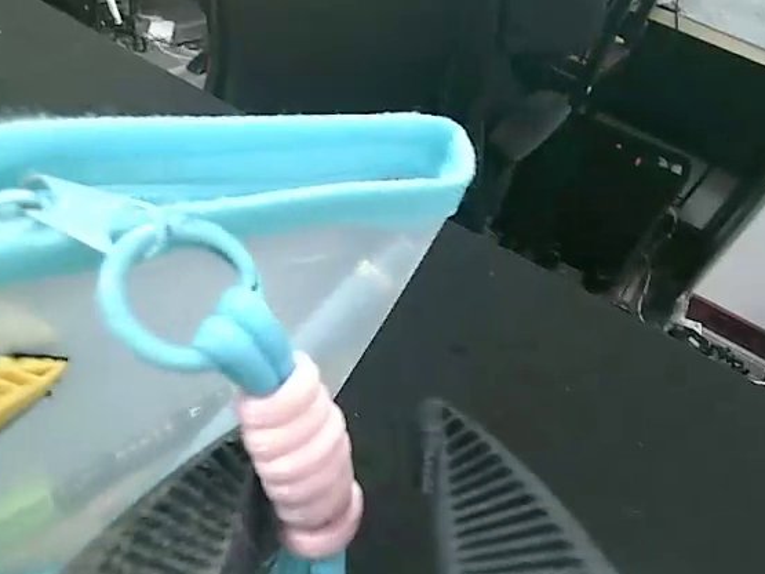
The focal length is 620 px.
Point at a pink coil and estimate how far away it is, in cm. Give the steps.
Location: (297, 443)
Edges: (277, 390), (341, 548)
Size in pixels = sqrt((341 - 277)^2 + (548 - 390)^2) = 170 px
Real size ≈ 3.0 cm
Distance from the camera = focal length * real size / size in pixels = 620 * 3.0 / 170 = 10.9 cm
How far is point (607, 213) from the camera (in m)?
1.52
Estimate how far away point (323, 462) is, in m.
0.10
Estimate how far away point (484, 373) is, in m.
0.37
